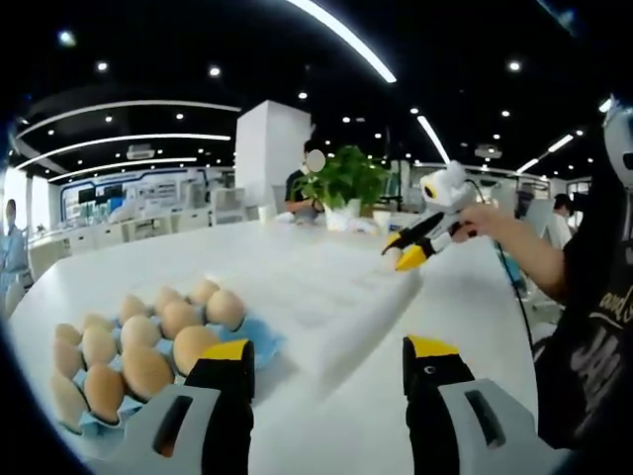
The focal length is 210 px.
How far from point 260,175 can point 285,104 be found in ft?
4.977

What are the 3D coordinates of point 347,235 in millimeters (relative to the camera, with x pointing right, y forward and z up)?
(88, 765, 27)

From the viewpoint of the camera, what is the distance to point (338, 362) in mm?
167

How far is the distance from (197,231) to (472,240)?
1.177 metres

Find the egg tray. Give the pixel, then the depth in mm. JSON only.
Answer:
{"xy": [166, 347], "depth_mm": 116}

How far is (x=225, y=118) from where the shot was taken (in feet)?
12.315

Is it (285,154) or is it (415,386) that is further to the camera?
(285,154)

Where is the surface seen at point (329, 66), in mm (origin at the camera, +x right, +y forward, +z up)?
(98, 2377, 2678)

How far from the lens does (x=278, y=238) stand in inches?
27.09

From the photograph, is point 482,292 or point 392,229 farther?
point 392,229

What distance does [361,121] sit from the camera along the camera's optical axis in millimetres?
4151

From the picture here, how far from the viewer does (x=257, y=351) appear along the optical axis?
0.150 m

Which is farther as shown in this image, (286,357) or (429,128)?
(429,128)

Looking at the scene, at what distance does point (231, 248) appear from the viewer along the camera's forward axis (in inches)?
22.32

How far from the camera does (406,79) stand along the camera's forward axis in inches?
96.89

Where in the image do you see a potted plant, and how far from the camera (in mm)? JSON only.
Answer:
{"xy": [341, 182], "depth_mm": 726}

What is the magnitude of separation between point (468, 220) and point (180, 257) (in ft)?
2.162

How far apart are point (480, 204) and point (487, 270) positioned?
0.184 m

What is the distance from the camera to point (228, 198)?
279.8 centimetres
